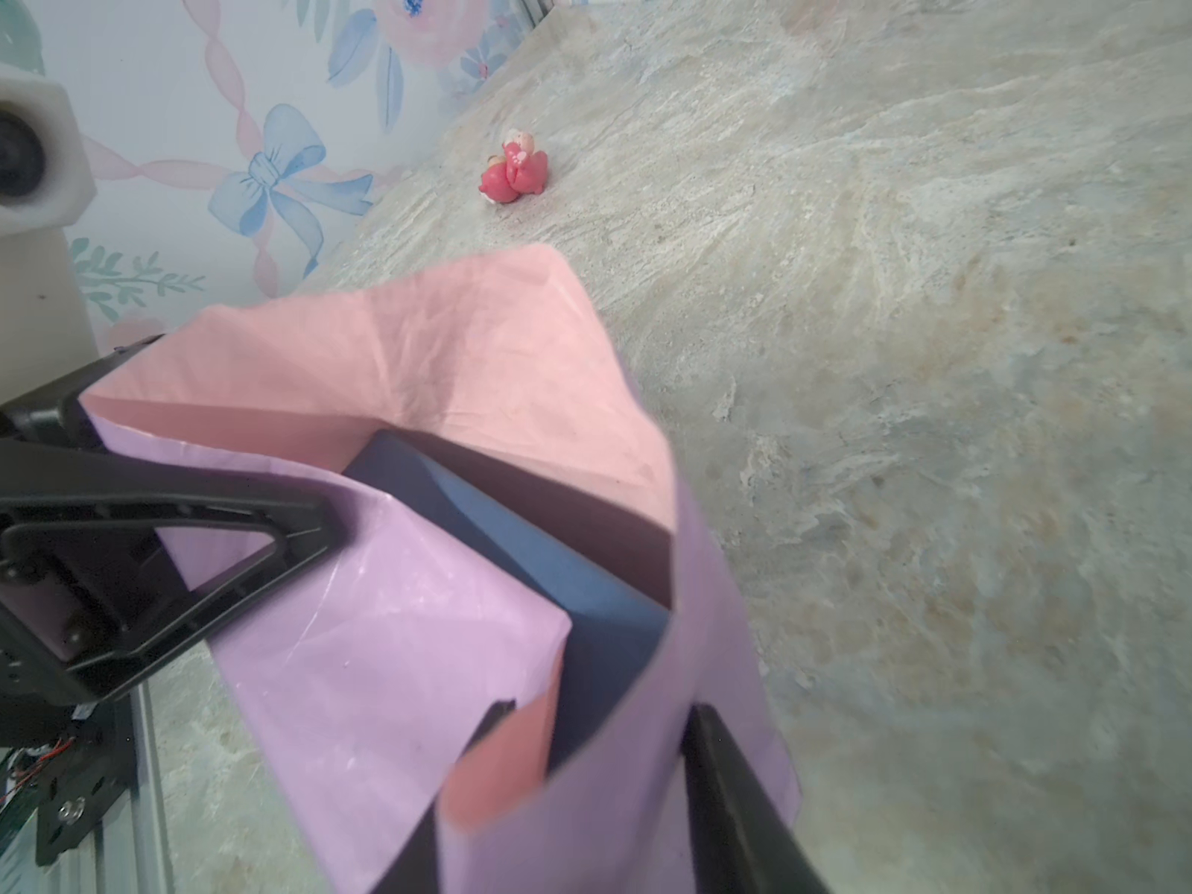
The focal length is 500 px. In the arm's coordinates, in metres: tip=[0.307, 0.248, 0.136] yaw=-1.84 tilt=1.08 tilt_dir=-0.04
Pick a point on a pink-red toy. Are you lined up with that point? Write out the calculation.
Pink-red toy: pixel (517, 175)
Spot straight below the gripper: (726, 758)
Gap right in the image ≈ -0.111 m
Gap up in the image ≈ 0.392 m
Image right, in the arm's axes = (cos(yaw), sin(yaw)) = (cos(-1.84), sin(-1.84)) = (-0.266, -0.964)
Image up, in the arm's axes = (-sin(yaw), cos(yaw)) = (0.964, -0.266)
Move = gap right × image right + gap up × image up = -0.111 × (-0.266, -0.964) + 0.392 × (0.964, -0.266) = (0.407, 0.003) m
Target = tip + move = (0.307, 0.248) + (0.407, 0.003) = (0.714, 0.251) m
Length of the move = √(0.407² + 0.003²) = 0.407 m
Lined up (within 0.02 m)? 0.407 ≥ 0.02, so no
